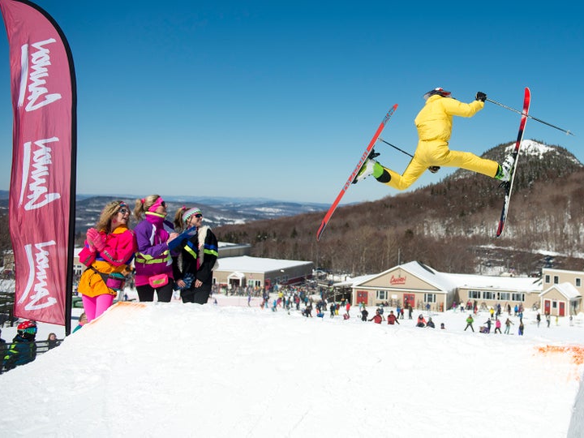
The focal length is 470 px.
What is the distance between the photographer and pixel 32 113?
619 cm

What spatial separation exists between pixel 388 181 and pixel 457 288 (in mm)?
33573

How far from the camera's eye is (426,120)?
5.72 meters

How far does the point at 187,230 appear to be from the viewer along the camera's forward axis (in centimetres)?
535

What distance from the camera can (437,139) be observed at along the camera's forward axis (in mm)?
5640

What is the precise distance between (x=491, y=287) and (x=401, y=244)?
30.6m

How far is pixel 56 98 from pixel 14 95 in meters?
0.62

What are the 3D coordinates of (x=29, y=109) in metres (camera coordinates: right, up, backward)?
(-3.44, 1.44, -6.20)

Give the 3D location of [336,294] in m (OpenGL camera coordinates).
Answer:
(3.38, -5.72, -36.03)

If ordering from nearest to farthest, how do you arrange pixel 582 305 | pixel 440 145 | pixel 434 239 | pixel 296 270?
pixel 440 145
pixel 582 305
pixel 296 270
pixel 434 239

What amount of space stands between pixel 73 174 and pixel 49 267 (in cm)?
127

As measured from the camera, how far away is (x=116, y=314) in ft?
16.0

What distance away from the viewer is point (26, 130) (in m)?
6.19

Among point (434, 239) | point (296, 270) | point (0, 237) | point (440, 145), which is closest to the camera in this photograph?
point (440, 145)

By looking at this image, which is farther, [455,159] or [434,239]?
[434,239]

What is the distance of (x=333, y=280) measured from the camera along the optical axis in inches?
2120

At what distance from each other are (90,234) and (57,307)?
2075 millimetres

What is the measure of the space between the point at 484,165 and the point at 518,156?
0.96 meters

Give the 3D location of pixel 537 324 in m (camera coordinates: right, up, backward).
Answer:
(12.73, -5.45, -24.51)

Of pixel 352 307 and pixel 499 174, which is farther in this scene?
pixel 352 307

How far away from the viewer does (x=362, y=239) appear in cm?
6569

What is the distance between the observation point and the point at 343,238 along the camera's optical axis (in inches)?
3125

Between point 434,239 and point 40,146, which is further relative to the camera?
point 434,239
